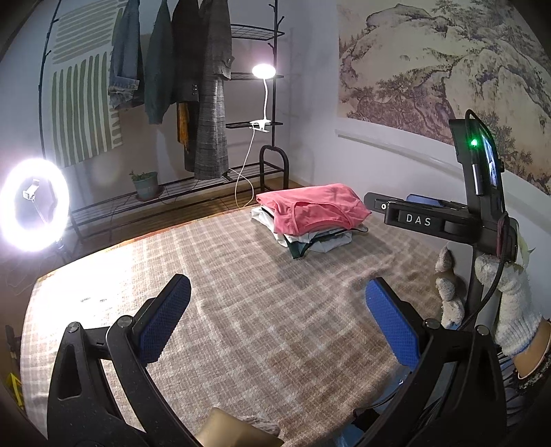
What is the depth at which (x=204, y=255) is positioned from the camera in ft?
1.583

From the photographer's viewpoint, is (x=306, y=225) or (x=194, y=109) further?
(x=194, y=109)

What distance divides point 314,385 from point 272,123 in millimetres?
1220

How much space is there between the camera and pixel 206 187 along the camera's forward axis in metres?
1.121

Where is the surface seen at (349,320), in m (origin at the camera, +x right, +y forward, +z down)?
(0.129, 0.328, 0.182)

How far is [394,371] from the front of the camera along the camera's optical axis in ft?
0.755

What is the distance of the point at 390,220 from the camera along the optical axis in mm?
153

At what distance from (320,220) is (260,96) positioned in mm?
1334

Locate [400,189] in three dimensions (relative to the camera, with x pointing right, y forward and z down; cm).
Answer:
(68.1, 101.7, -15.7)

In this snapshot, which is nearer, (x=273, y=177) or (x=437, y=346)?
(x=437, y=346)

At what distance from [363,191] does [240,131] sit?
3.288 feet

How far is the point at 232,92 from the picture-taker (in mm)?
1303

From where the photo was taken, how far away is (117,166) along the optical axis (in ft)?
3.582

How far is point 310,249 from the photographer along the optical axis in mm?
507

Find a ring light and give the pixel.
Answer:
(33, 205)

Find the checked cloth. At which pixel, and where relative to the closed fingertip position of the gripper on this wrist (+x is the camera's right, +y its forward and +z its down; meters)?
(241,292), offset (-0.066, 0.260, 0.110)

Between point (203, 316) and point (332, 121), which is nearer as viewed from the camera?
point (203, 316)

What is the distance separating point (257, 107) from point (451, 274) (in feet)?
5.341

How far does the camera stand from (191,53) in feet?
2.125
